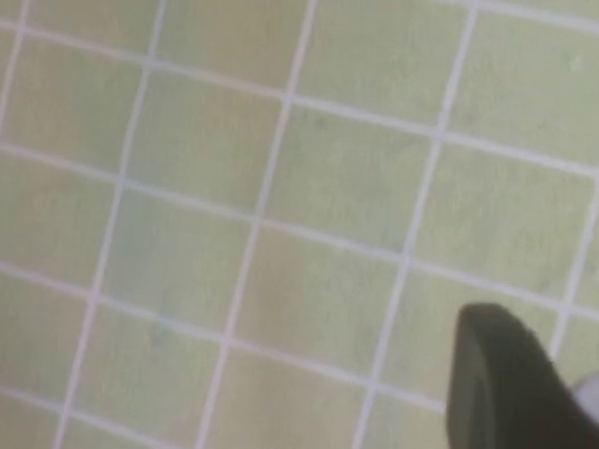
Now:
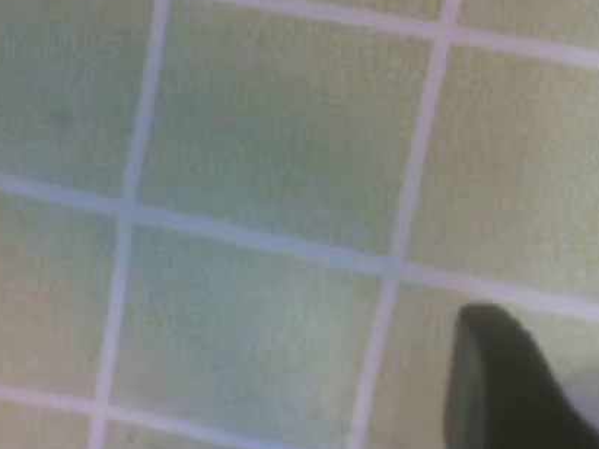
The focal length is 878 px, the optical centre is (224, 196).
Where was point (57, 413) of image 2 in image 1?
[262, 99]
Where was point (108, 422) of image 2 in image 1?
[292, 105]
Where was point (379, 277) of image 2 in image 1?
[467, 15]
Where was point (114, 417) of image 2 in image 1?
[296, 102]
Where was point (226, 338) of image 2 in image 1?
[371, 52]
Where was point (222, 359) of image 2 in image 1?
[367, 65]
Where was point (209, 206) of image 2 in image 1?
out of view
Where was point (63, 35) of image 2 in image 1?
out of view
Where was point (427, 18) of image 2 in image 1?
out of view
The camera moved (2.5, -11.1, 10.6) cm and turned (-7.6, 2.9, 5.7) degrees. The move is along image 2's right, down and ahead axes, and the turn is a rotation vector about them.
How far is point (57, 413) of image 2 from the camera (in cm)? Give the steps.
Same point in image 1: (262, 99)
Lens distortion: small
Corrected for the turn = (262, 99) rotated by (7.6, -2.9, -5.7) degrees = (202, -22)
Parallax in y = -22 − 413 = -435 px
Pixels from centre = -22 − 196 = -218 px
Depth = (focal length × move down − pixels from centre × move ahead) / parallax = (878 × (-11.1) − (-218) × 10.6) / (-435) = (-9745.8 − (-2310.8)) / (-435) = -7435 / (-435) = 17.1 cm
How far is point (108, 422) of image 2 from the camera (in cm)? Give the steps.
Same point in image 1: (292, 105)
Lens distortion: small
Corrected for the turn = (292, 105) rotated by (7.6, -2.9, -5.7) degrees = (233, -19)
Parallax in y = -19 − 422 = -441 px
Pixels from centre = -19 − 196 = -215 px
Depth = (focal length × move down − pixels from centre × move ahead) / parallax = (878 × (-11.1) − (-215) × 10.6) / (-441) = (-9745.8 − (-2279)) / (-441) = -7466.8 / (-441) = 16.9 cm
